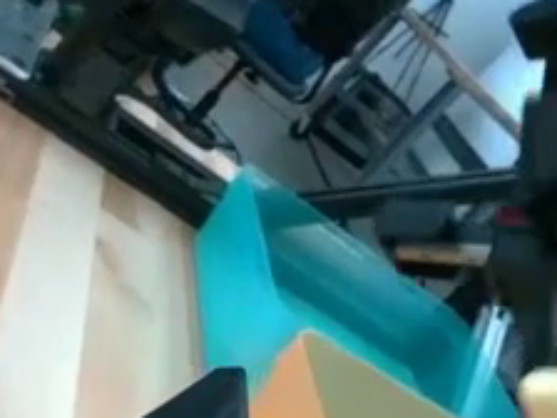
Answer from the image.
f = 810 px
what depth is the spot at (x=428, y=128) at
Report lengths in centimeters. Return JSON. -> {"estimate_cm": 442.6}
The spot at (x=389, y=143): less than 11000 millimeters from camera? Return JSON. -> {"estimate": true}
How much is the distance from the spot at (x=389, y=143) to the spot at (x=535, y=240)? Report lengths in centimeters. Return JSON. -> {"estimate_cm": 433.3}
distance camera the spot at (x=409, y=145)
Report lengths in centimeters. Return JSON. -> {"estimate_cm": 443.5}
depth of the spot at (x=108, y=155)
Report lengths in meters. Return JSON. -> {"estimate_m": 0.569}
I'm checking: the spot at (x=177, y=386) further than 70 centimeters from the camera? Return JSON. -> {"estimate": false}
